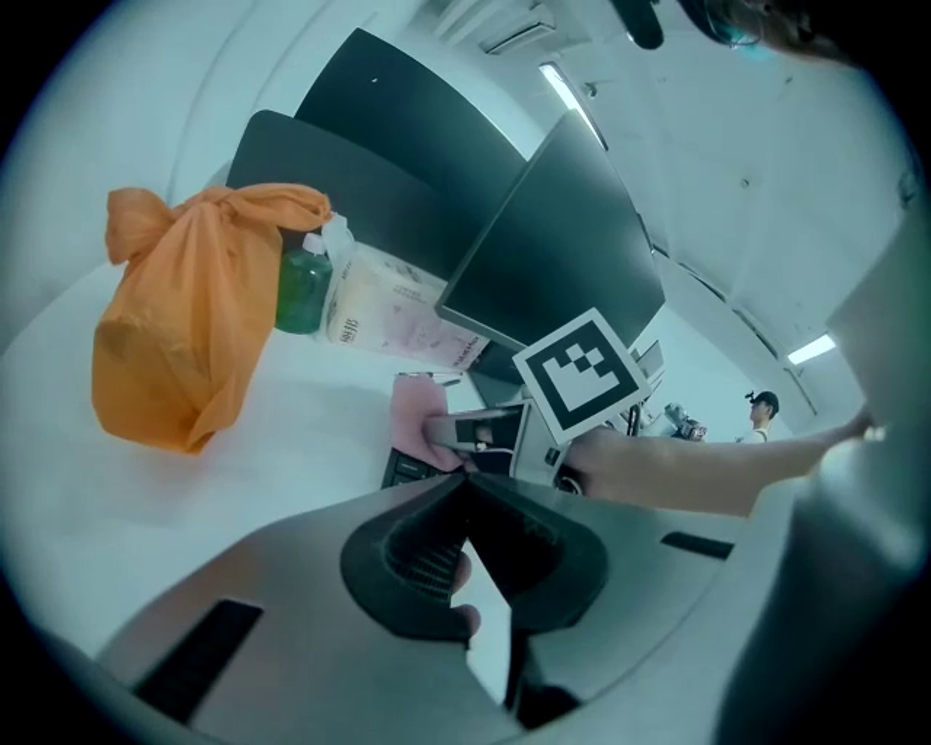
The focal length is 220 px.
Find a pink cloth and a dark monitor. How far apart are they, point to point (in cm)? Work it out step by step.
Pink cloth: at (418, 399), depth ~ 21.7 cm
Dark monitor: at (563, 249), depth ~ 27.2 cm
Offset in the image plane ~ 27.4 cm
Depth offset = 27.2 - 21.7 = 5.5 cm
Total distance = sqrt(offset in the image plane**2 + depth offset**2) = sqrt(27.4**2 + 5.5**2) = 27.9 cm
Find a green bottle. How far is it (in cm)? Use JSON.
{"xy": [306, 275], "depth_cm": 22.6}
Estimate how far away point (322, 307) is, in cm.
25.4
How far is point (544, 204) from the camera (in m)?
0.22
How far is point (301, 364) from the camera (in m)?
0.23
